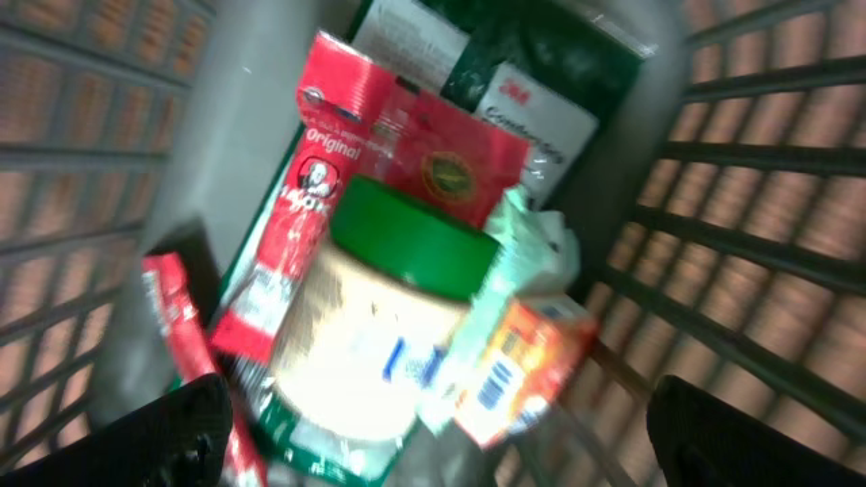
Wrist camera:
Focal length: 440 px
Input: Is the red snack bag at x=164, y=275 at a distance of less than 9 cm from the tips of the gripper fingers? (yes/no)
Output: No
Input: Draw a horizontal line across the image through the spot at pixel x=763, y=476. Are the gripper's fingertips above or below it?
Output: Above
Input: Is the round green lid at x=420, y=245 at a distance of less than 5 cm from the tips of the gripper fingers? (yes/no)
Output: No
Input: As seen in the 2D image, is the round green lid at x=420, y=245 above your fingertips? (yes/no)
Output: Yes
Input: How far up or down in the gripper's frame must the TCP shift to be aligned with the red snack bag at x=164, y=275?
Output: Down: 4.0 cm
